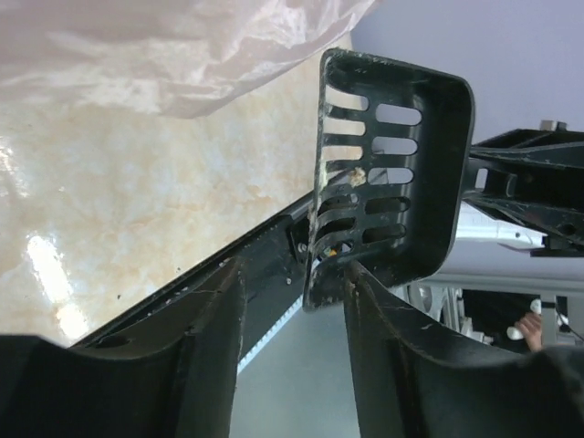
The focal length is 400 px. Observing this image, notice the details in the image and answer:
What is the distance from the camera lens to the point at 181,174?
0.386m

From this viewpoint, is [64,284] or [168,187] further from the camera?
[168,187]

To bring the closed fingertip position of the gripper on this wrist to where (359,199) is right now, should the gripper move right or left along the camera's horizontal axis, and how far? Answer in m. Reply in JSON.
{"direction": "right", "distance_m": 0.031}

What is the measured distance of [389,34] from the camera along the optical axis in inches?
29.72

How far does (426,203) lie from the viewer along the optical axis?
0.206 metres

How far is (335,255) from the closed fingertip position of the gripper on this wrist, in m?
0.041

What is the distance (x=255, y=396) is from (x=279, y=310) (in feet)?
0.348

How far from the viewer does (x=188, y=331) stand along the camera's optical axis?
8.4cm

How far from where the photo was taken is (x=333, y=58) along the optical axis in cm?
14.7

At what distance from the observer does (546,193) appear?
10.55 inches

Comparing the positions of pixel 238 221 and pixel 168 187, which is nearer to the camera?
pixel 168 187

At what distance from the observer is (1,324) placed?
0.257 m

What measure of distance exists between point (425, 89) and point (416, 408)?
0.149 metres

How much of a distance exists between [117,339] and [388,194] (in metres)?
0.149

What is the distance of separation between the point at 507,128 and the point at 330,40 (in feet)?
2.472

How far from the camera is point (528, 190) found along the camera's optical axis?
0.903 ft

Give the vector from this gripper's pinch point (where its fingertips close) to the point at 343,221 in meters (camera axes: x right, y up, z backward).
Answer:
(0.025, 0.018, -0.043)

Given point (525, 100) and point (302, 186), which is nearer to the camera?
point (302, 186)

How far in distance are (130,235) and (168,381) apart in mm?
292

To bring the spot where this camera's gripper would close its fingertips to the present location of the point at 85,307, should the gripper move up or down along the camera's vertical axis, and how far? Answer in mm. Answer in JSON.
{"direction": "down", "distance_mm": 49}

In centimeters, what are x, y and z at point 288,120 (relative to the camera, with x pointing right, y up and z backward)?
(-0.5, 13.6, -54.8)

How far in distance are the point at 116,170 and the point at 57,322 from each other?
12.6 centimetres

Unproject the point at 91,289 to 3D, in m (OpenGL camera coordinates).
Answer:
(-0.158, -0.056, -0.309)

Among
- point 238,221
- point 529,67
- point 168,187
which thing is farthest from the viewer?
point 529,67

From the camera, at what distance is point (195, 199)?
40.3 cm

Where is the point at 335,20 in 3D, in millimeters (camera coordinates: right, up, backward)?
(8, 38, -75)

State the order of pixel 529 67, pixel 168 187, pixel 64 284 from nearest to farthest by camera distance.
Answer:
1. pixel 64 284
2. pixel 168 187
3. pixel 529 67
